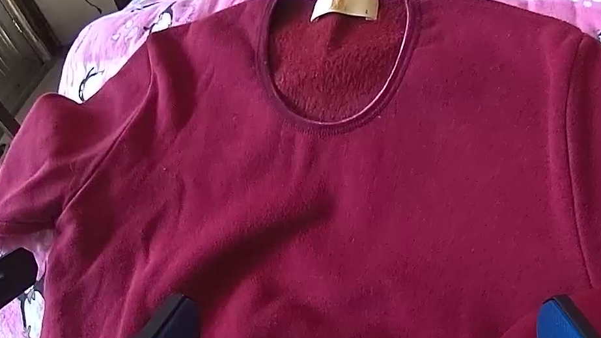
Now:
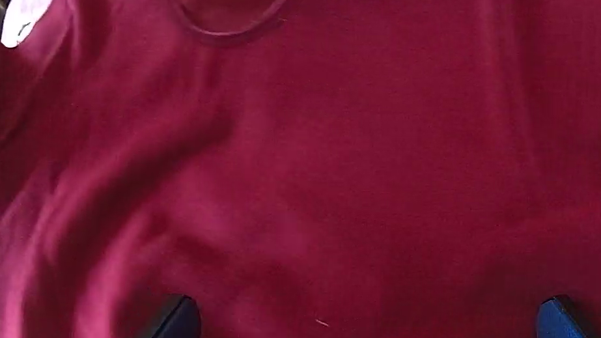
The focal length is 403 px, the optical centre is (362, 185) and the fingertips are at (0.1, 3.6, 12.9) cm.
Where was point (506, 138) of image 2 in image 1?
[565, 228]
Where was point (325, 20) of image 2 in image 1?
[416, 121]
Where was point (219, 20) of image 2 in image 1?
[317, 109]
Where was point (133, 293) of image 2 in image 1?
out of view
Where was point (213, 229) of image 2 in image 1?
[322, 297]
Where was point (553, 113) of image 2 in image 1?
out of view
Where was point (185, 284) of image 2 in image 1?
out of view
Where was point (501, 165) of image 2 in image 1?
[560, 250]
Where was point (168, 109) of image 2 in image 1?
[268, 185]
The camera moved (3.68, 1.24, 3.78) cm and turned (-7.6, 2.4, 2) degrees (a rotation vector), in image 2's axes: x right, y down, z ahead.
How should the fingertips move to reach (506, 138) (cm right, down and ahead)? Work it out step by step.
Match in image 1: (565, 228)
Lens distortion: too large to triangulate
Depth by eye ≈ 14.7 cm
Right of the camera ≈ 5.5 cm
Down from the camera ≈ -1.8 cm
Offset = (right, down, depth) - fingertips = (5.5, -1.8, 14.7) - (0.1, 3.6, 12.9) = (5.4, -5.4, 1.8) cm
Would the fingertips close on that exact spot? no
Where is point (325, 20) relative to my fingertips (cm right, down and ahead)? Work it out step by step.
Match in image 1: (416, 121)
Lens distortion: small
Without the rotation = (416, 121) rotated by (7.6, -2.4, -2) degrees = (397, 63)
Parallax in x = 397 - 325 = 72 px
Pixels from centre = 397 - 362 = 35 px
Depth = (focal length × move right - pixels from centre × move ahead) / parallax = (403 × 3.68 - 35 × 3.78) / 72 = (1483.04 - 132.3) / 72 = 1350.74 / 72 = 18.8 cm
Right of the camera ≈ -1.8 cm
Down from the camera ≈ -8.2 cm
Offset = (right, down, depth) - fingertips = (-1.8, -8.2, 18.8) - (0.1, 3.6, 12.9) = (-1.9, -11.8, 5.9) cm
Would the fingertips close on that exact spot? no
